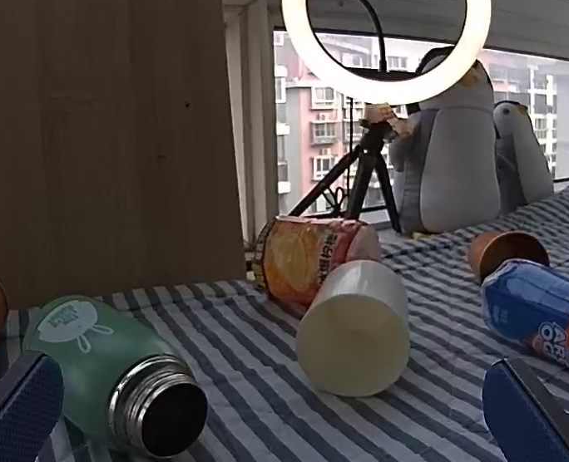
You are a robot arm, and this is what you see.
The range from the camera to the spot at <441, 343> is 39.8 centimetres.
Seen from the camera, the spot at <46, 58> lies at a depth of 47.7 centimetres.
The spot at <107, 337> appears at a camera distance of 27.2 centimetres.
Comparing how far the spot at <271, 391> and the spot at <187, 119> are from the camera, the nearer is the spot at <271, 391>.
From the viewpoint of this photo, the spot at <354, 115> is 67.2 centimetres away.
